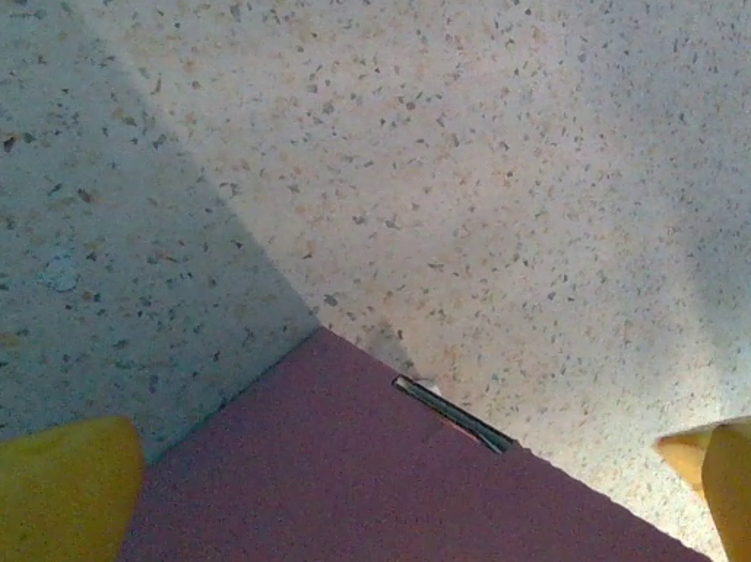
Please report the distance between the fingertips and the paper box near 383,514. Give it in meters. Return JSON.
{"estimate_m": 0.023}
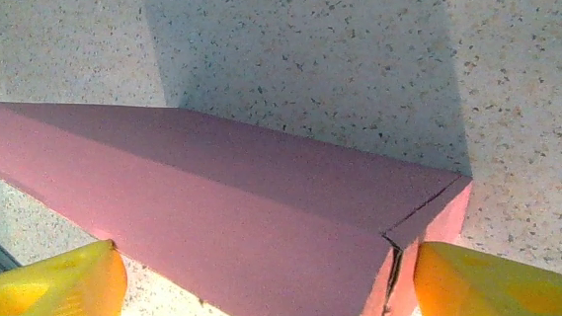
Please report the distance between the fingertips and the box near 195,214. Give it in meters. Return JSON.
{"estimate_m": 0.022}
